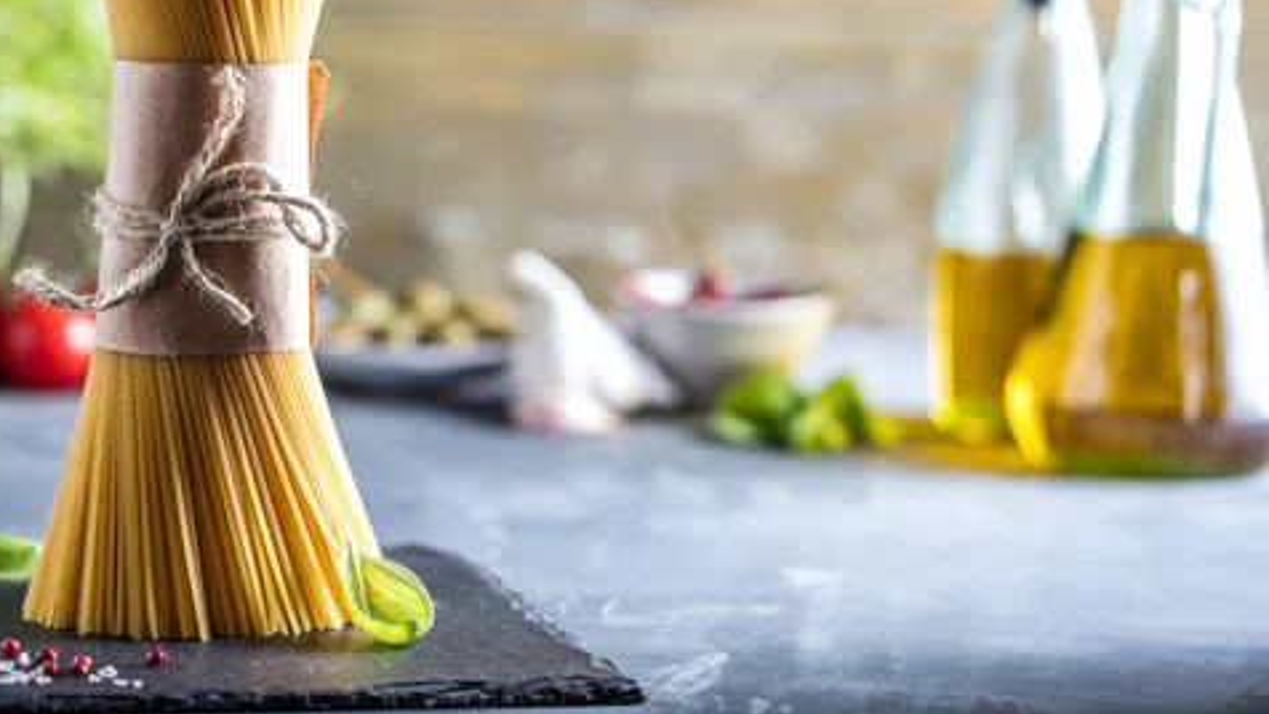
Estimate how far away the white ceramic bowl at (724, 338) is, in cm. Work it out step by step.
Edges: (612, 294), (832, 321)
Actual size: about 9.5 cm
Size in the image = sqrt((832 - 612)^2 + (321 - 294)^2) = 222 px
Focal length: about 3950 px
Distance = focal length * actual size / size in the image = 3950 * 9.5 / 222 = 169.0 cm
